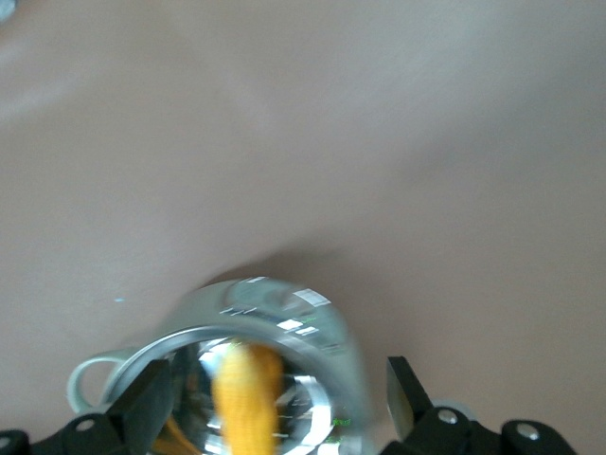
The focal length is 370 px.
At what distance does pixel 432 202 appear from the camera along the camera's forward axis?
1.295 ft

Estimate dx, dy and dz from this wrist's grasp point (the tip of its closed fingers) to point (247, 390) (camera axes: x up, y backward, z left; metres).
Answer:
(-0.073, -0.137, 0.037)

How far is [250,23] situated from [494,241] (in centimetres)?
34.6

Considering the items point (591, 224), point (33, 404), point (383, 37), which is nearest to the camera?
point (383, 37)

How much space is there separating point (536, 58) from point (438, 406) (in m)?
0.390

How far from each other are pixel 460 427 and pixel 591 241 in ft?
1.316

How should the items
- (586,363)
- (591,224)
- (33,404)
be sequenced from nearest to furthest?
(591,224), (586,363), (33,404)

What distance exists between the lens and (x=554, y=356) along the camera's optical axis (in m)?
0.420

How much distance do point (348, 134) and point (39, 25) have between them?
34.0cm

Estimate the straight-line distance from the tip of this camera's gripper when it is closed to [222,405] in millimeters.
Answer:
178

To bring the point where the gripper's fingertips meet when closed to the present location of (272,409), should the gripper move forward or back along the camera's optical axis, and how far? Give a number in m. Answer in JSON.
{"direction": "forward", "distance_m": 0.146}

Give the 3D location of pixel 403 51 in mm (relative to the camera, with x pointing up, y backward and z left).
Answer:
(179, -369, -100)

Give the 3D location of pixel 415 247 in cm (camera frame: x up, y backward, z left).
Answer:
(-2.1, -40.4, -12.1)

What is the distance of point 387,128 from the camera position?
1.256ft

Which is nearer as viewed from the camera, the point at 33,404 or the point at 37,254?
the point at 37,254

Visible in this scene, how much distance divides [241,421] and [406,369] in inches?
8.54

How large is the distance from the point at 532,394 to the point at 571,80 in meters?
0.353

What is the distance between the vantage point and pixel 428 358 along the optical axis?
0.427 metres

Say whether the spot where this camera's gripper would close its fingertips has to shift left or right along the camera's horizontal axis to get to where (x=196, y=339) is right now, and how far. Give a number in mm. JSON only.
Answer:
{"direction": "left", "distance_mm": 74}

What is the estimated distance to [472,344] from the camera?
42.2 cm

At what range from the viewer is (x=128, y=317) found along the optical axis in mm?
431

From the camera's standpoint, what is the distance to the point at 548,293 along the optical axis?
0.407m

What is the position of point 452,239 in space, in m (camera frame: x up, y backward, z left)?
(-0.011, -0.401, -0.161)

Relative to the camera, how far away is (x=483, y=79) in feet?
1.214

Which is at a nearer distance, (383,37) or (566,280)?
(383,37)

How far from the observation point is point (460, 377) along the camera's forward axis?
1.412 ft
